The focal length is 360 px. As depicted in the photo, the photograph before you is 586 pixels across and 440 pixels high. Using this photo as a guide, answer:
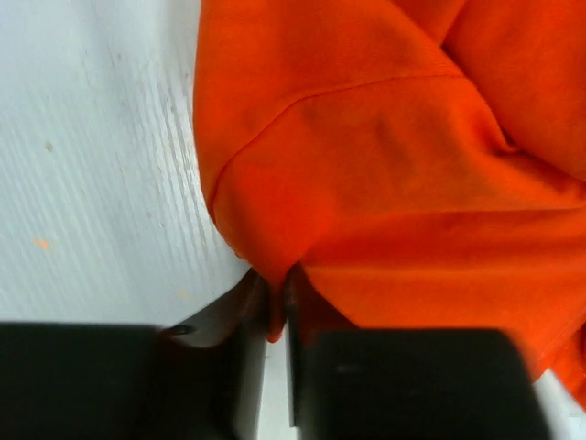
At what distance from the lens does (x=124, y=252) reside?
14.7cm

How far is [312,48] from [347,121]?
2.8 cm

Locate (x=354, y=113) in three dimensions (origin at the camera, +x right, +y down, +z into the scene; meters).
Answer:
(0.023, -0.041, 0.131)

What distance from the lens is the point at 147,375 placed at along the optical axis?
0.117 ft

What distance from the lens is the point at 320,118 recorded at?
13.2cm

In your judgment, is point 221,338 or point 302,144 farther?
point 302,144

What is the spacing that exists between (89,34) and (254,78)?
58mm

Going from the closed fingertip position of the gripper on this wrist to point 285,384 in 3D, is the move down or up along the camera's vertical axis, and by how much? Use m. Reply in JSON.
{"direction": "down", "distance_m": 0.060}

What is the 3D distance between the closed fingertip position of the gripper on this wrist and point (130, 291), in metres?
0.07

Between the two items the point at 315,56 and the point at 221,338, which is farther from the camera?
the point at 315,56

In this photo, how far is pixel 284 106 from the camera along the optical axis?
131 millimetres

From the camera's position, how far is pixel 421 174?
0.13 meters

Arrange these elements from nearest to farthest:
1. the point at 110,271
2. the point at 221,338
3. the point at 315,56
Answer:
the point at 221,338, the point at 315,56, the point at 110,271

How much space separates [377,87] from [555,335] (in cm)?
13.8

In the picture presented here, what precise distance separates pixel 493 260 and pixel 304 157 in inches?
3.51

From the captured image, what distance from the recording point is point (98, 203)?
140 millimetres

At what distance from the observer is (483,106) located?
0.13 meters

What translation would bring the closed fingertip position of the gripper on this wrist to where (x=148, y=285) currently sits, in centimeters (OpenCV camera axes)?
(-5.5, 0.9, 0.2)

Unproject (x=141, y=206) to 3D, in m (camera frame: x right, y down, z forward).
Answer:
(-0.060, -0.007, 0.141)

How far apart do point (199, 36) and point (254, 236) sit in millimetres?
71

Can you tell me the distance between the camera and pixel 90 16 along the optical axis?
0.12 m

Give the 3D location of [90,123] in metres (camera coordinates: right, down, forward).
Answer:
(-0.074, -0.037, 0.130)

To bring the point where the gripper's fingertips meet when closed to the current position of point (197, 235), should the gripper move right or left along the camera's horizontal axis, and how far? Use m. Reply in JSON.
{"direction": "left", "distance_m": 0.033}

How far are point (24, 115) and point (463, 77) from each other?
0.16 m

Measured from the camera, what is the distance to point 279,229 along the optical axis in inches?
5.26

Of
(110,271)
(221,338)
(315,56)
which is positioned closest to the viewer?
(221,338)
